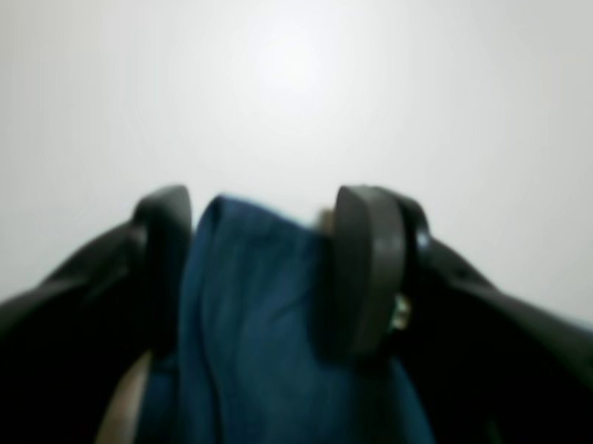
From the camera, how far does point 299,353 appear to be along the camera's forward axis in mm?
107

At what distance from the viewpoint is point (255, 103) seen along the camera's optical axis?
0.397 feet

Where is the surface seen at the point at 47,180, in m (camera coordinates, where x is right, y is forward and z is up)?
(-0.074, 0.112, 0.012)

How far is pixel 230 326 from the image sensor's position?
104 millimetres

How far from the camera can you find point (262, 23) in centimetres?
12.2

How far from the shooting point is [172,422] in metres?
0.101

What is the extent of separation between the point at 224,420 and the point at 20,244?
0.078 meters

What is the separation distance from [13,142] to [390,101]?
0.114 meters

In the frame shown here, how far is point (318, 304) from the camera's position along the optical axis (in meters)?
0.108

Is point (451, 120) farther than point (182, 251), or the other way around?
point (451, 120)

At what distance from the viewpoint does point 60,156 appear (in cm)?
11.3

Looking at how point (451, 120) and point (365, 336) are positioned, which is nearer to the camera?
point (365, 336)

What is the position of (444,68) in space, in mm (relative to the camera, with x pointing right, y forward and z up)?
(46, 129, 48)

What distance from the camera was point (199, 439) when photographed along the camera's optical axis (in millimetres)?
101

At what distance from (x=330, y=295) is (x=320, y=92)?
2.43 inches

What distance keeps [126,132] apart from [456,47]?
10.5cm

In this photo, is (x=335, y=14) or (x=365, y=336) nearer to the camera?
(x=365, y=336)

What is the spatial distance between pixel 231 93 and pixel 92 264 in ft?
0.222

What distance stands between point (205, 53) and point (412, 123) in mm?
67

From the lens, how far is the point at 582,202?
135 millimetres

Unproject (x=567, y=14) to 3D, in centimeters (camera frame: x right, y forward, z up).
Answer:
(8.6, 13.5, 6.6)
